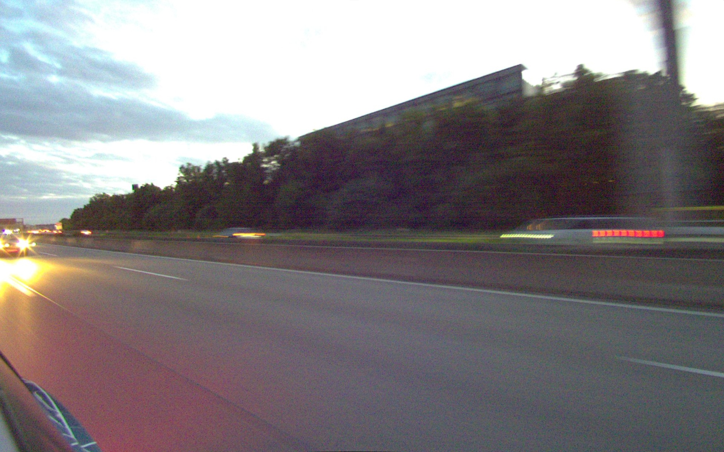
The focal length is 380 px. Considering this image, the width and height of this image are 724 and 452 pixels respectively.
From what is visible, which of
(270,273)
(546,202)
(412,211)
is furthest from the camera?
(412,211)

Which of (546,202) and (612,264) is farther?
(546,202)

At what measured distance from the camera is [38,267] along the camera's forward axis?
53.4 feet

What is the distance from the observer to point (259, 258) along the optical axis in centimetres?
1607

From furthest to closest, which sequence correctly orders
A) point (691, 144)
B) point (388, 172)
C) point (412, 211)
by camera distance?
point (388, 172) → point (412, 211) → point (691, 144)

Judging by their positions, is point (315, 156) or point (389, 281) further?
point (315, 156)

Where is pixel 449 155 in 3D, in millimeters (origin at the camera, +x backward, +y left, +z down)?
(-43296, -10705, -7788)

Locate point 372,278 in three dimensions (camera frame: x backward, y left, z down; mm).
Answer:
(-11201, -470, 1568)

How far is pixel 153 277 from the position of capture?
483 inches

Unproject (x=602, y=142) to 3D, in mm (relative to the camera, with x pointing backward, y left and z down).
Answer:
(-31221, -20395, -6611)

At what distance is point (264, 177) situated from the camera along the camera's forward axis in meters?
61.4

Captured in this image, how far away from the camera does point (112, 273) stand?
13.8 meters

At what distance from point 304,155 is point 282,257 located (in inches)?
1857

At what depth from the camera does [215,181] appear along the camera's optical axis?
74.9 meters

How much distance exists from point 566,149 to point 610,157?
3.80 meters

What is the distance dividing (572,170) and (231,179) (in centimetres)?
5206

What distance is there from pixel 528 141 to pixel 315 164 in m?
31.4

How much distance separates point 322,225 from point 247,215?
47.8 feet

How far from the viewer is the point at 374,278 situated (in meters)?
11.4

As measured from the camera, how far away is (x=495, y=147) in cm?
3988

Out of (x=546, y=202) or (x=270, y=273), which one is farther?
(x=546, y=202)

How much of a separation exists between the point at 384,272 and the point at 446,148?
30.8 m

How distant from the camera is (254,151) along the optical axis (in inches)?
2486
